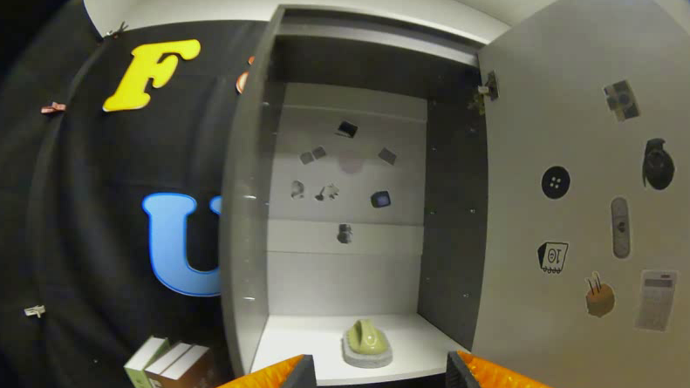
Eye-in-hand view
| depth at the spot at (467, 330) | 37.6 centimetres |
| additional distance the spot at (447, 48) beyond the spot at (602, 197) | 24.8 centimetres |
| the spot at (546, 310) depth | 21.7 centimetres |
